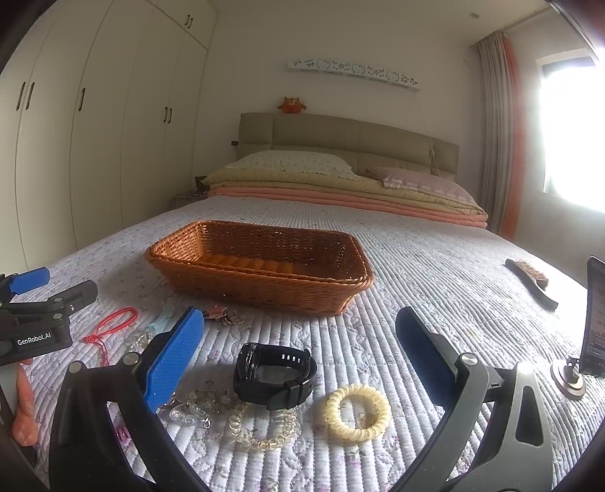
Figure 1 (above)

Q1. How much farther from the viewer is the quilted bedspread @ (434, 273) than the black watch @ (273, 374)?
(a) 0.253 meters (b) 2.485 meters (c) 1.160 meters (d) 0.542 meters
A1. (a)

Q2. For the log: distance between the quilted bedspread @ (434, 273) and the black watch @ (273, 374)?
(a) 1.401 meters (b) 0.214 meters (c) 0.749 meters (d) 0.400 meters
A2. (d)

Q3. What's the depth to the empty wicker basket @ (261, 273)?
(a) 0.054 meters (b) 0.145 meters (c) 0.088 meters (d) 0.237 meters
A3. (d)

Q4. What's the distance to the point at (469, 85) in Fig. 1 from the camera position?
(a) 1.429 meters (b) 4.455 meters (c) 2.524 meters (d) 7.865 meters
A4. (a)

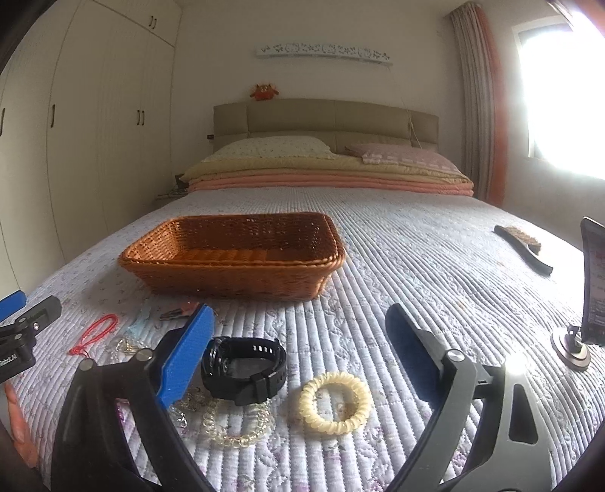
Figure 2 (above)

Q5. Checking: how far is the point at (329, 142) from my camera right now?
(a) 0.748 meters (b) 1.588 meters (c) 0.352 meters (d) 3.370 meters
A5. (b)

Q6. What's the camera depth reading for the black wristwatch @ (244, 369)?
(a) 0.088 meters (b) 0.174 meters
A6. (b)

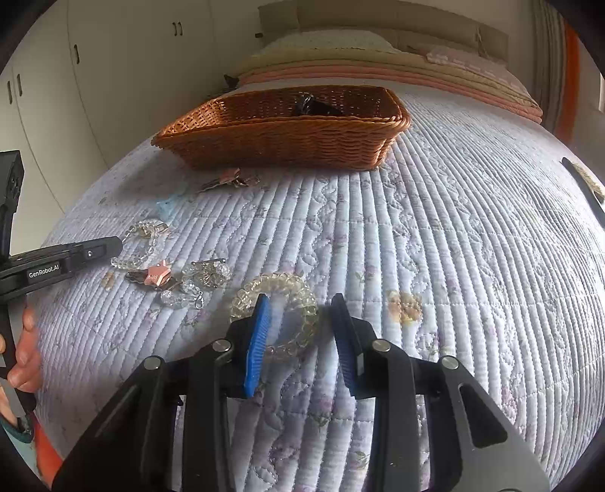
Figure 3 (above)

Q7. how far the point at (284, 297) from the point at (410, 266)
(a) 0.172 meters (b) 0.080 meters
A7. (b)

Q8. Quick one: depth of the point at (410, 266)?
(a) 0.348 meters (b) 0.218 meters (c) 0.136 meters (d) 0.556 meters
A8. (c)

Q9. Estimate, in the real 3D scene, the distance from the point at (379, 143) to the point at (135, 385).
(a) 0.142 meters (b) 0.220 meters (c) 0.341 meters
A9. (b)

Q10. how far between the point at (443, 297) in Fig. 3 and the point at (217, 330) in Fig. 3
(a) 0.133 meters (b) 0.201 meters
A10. (a)

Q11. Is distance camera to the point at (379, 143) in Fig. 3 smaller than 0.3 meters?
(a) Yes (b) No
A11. (a)

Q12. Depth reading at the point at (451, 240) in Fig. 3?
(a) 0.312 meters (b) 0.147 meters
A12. (b)

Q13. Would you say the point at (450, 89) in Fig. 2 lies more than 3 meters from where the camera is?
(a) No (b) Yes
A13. (a)

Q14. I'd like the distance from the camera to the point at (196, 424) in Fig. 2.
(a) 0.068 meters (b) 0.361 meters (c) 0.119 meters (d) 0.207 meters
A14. (c)

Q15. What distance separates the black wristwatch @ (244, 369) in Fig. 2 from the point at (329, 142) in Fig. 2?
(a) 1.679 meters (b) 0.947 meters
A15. (a)

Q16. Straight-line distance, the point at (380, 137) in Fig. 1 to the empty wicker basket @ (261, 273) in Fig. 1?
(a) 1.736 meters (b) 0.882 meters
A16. (a)

